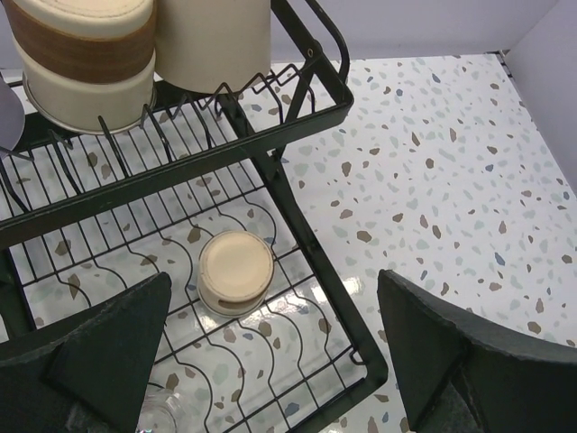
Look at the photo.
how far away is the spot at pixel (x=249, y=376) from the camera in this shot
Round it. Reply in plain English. It's about 38 cm away.
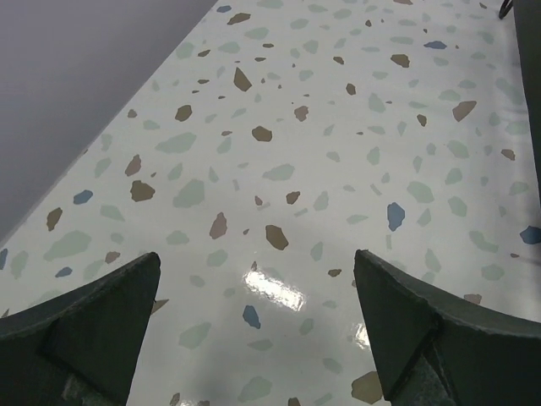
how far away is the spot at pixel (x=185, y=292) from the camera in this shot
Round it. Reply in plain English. It's about 22 cm away.
